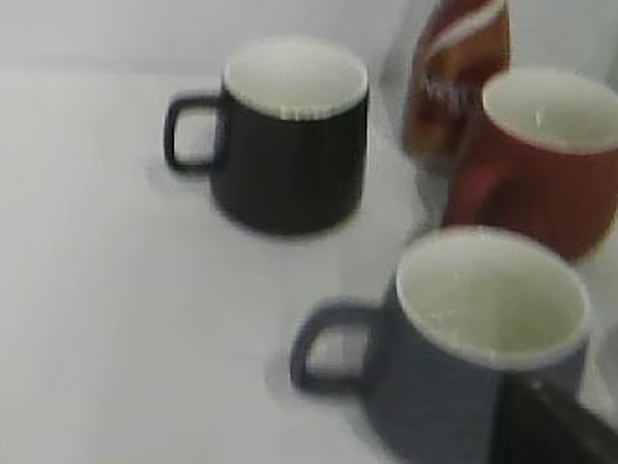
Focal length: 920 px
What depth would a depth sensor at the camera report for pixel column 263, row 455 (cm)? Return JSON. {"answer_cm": 40.9}
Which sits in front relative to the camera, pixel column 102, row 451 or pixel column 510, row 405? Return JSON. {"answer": "pixel column 510, row 405"}
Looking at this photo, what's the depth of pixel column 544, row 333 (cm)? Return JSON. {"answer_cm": 40.5}
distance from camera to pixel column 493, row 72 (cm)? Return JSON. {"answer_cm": 55.2}
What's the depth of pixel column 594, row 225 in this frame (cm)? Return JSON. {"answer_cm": 51.1}
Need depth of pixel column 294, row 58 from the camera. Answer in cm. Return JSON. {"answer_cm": 53.5}
